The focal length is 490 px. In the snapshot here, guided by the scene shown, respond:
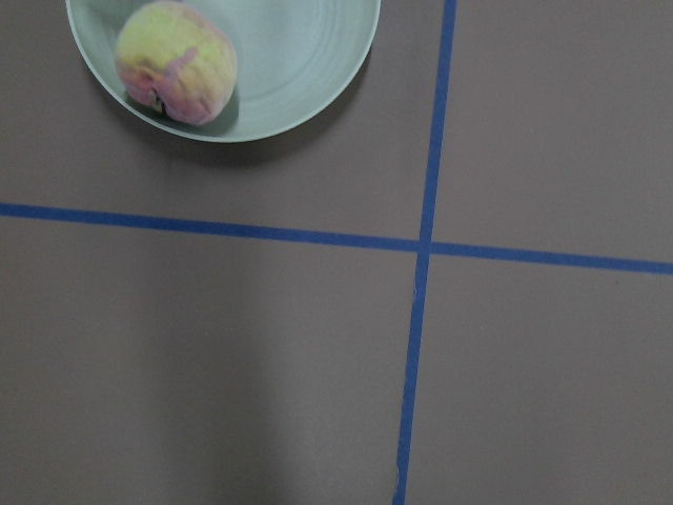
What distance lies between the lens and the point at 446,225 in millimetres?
396

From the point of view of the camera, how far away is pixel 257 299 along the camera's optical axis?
1.280ft

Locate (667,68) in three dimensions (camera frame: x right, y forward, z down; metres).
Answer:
(0.275, 0.402, -0.151)

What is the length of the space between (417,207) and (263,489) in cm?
26.4

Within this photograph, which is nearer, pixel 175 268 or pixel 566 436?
pixel 175 268

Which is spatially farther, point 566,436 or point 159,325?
point 566,436

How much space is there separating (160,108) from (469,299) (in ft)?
0.919

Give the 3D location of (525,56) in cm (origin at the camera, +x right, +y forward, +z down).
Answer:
(15.3, 39.3, -15.8)

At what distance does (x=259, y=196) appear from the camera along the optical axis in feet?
1.267

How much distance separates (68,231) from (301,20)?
0.244m

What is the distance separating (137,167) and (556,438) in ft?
1.349

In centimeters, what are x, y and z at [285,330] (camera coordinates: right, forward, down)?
(-4.1, 39.3, 6.5)

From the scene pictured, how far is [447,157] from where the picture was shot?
394 millimetres

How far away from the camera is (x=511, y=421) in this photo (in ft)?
1.340

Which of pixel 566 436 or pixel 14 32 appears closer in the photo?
pixel 14 32

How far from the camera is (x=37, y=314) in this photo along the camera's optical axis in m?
0.380

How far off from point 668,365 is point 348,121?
0.342 m

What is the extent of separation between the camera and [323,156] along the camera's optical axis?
15.27 inches

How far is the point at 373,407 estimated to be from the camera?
40.1 cm

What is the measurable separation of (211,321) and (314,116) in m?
0.183

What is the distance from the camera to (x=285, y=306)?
392 millimetres
